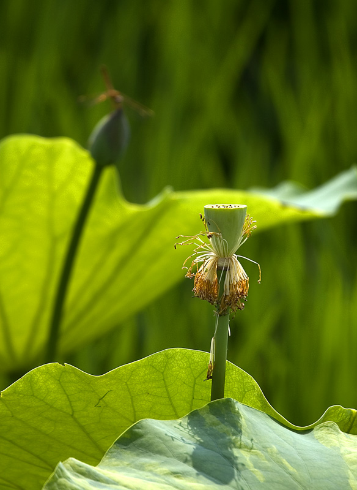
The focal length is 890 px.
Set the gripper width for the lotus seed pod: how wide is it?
37 millimeters.
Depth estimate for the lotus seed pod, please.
643 millimeters.
